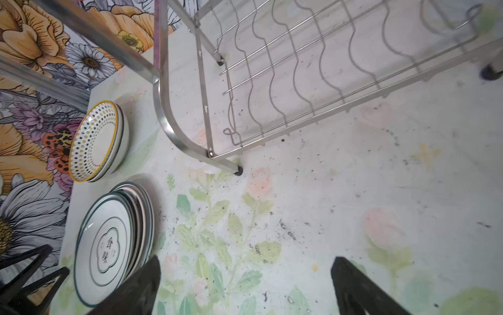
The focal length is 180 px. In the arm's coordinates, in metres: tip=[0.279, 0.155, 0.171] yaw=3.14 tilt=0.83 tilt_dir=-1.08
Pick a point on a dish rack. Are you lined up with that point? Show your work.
Dish rack: at (310, 59)
Going straight down, the gripper lands at: (300, 234)
Gap right in the image: about 0.035 m
Gap up in the image: about 0.246 m
Image right, in the arm's axes = (cos(yaw), sin(yaw)) = (cos(3.14), sin(3.14)) = (-1.000, 0.002)
Image up, in the arm's axes = (-sin(yaw), cos(yaw)) = (-0.002, -1.000)
Move = gap right * image right + gap up * image up = 0.035 * (-1.000, 0.002) + 0.246 * (-0.002, -1.000) = (-0.035, -0.246) m
Goal = tip + move = (0.279, 0.155) + (-0.035, -0.246) = (0.244, -0.091) m
Length of the move = sqrt((-0.035)^2 + (-0.246)^2) = 0.248 m
Lined up (within 0.02 m)? 0.248 >= 0.02, so no
